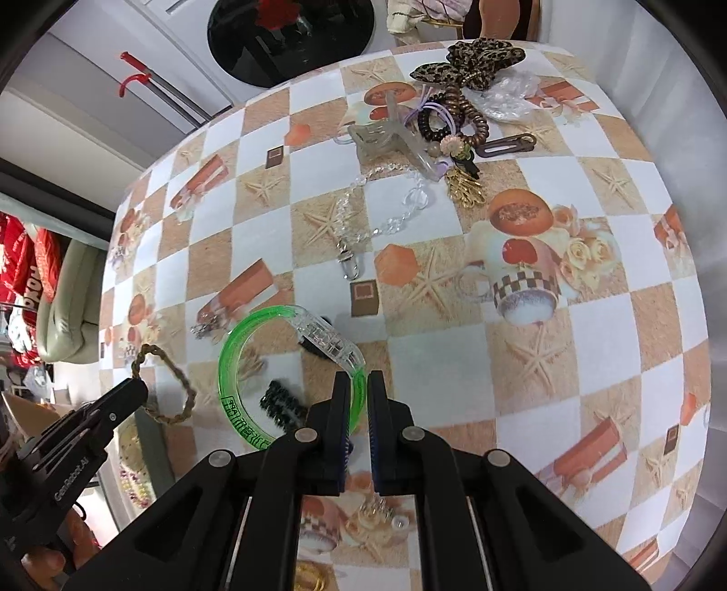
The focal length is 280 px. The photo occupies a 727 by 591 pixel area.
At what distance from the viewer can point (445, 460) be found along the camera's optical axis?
0.214 feet

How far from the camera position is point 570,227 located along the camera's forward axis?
160 millimetres

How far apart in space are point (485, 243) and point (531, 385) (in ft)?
0.34

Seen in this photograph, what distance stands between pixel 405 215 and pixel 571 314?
5.61 inches

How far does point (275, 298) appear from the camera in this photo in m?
0.22

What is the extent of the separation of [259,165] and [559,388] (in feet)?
1.08

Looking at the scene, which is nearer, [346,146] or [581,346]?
[581,346]

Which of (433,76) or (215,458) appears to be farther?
(433,76)

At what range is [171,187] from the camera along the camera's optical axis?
29.5cm

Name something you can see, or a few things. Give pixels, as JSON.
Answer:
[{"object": "crystal bead chain", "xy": [386, 209]}, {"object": "leopard bow", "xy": [473, 62]}, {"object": "green translucent bangle", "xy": [241, 364]}]

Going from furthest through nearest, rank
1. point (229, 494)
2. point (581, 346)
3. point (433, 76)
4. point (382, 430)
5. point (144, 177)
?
point (144, 177) → point (433, 76) → point (581, 346) → point (382, 430) → point (229, 494)

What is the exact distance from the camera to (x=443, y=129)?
0.19m

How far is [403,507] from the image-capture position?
0.16m

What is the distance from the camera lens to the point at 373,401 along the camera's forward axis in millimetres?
98

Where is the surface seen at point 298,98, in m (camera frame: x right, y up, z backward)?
(-0.067, 0.246, -0.251)

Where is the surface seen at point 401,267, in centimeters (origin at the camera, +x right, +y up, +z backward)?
(3.2, 3.0, -19.3)

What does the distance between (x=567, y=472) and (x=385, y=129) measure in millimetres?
295

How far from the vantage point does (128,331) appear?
284 mm
